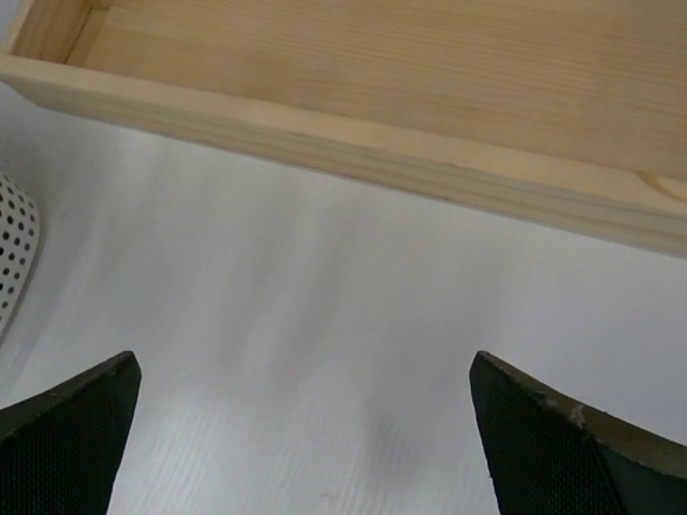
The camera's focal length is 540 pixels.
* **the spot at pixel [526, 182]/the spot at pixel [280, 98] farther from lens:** The spot at pixel [280, 98].
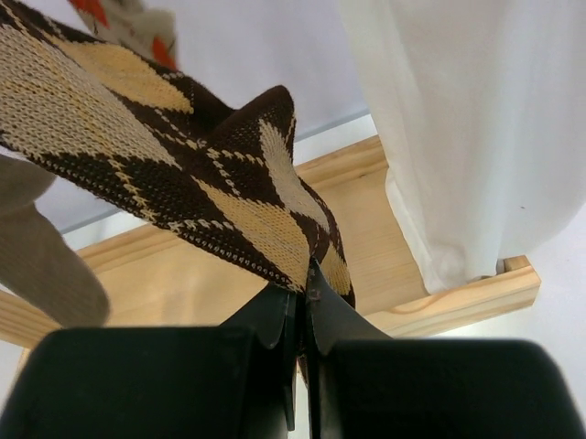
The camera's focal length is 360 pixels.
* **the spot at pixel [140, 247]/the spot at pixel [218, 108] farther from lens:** The spot at pixel [140, 247].
